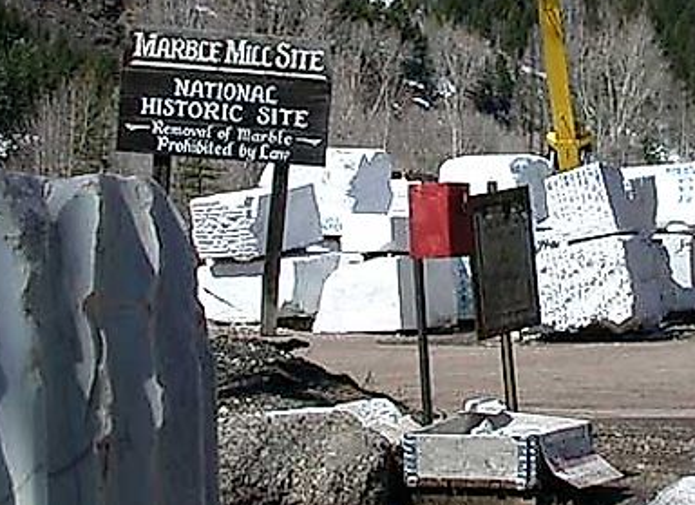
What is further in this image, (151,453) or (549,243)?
(549,243)

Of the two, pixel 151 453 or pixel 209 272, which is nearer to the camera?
pixel 151 453

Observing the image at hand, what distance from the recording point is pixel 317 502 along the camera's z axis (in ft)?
24.5

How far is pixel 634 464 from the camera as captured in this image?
9.43 m

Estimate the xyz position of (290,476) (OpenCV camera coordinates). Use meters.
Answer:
(-0.23, 0.90, 7.46)

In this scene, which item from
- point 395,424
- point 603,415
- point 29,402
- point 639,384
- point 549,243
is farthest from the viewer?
point 549,243

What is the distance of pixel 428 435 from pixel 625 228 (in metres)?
16.6

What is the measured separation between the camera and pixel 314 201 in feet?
90.3

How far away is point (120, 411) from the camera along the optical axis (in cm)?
425

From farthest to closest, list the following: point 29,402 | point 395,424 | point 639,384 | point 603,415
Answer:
1. point 639,384
2. point 603,415
3. point 395,424
4. point 29,402

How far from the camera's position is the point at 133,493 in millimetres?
4296

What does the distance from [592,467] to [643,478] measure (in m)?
0.65

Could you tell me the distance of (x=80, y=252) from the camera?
13.7 ft

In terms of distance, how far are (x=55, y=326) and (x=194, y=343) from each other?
49 centimetres

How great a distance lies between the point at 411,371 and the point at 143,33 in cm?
460

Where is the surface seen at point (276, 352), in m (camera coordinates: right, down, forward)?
(-0.56, 0.78, 14.65)

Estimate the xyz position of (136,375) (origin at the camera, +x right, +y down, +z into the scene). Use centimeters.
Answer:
(-49, 28, 429)

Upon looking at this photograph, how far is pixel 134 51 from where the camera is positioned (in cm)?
1705

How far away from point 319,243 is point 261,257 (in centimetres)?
159

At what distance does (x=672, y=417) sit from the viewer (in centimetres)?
1318

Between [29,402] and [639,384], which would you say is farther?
[639,384]

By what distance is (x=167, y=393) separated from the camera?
4.40 meters

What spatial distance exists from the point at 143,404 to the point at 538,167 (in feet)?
86.4
